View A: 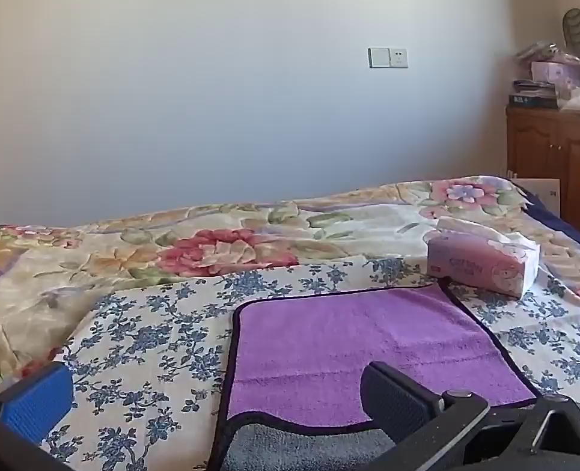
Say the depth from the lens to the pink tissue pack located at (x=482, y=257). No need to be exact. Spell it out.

Fifty-nine centimetres

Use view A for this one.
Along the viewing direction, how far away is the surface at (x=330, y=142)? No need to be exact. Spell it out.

One hundred eighty-eight centimetres

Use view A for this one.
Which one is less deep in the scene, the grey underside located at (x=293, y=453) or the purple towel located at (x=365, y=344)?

The grey underside

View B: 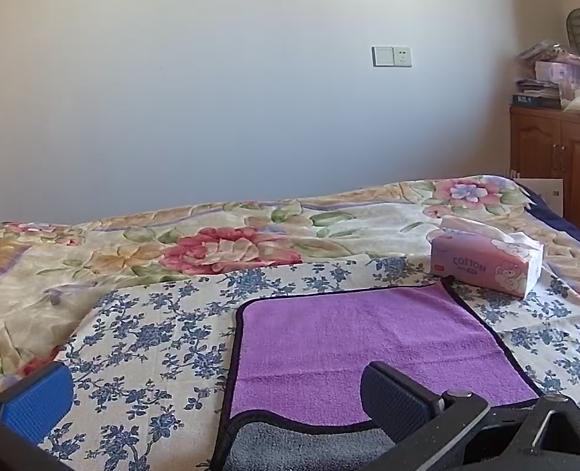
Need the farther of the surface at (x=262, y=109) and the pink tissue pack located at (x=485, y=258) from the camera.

The surface at (x=262, y=109)

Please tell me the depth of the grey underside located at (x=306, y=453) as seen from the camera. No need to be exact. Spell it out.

Thirty-one centimetres

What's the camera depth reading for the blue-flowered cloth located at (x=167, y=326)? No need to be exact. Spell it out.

Fifty-four centimetres

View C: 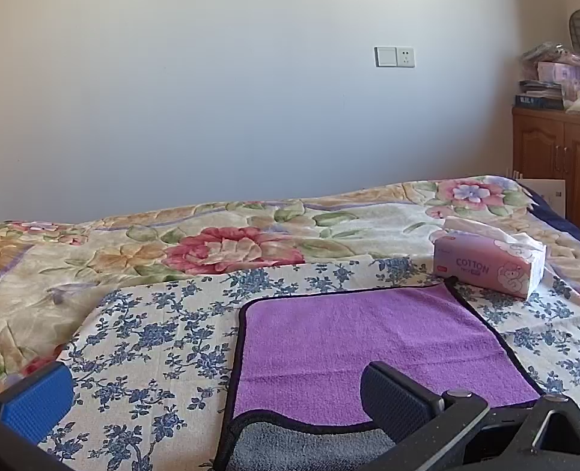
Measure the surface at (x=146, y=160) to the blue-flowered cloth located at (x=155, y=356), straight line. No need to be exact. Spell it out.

One hundred forty-nine centimetres

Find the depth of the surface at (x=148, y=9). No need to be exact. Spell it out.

One hundred sixty-two centimetres

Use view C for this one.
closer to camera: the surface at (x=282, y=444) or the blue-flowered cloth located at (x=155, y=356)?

The surface at (x=282, y=444)

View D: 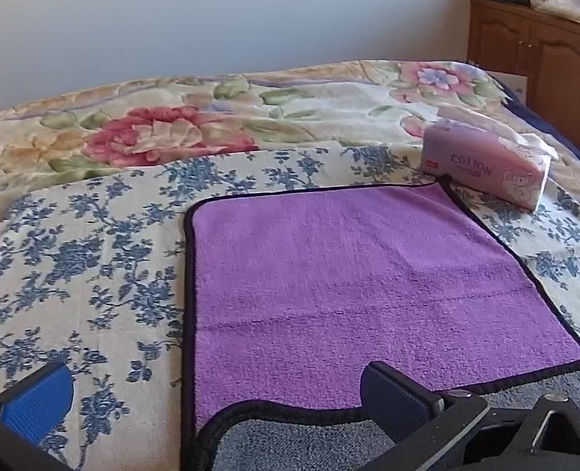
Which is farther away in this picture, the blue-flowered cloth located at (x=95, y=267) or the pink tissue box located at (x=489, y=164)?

The pink tissue box

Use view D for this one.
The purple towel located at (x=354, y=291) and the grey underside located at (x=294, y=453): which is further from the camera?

The purple towel

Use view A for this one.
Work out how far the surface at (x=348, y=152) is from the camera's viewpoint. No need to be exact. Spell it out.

One hundred ninety centimetres

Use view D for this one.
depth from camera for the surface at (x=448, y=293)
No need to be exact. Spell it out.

Thirty-four centimetres

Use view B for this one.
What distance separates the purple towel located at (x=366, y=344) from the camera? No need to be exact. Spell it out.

Forty-seven centimetres

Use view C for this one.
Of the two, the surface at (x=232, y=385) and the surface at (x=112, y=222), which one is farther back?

The surface at (x=112, y=222)

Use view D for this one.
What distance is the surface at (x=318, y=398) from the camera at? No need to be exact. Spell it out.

Twenty-five centimetres

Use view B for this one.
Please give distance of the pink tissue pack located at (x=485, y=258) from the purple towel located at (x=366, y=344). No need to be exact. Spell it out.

Twenty-four centimetres

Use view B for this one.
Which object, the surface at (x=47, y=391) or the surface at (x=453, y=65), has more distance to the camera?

The surface at (x=453, y=65)

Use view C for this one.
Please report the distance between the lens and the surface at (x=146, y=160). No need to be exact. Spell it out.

One hundred eighty-one centimetres

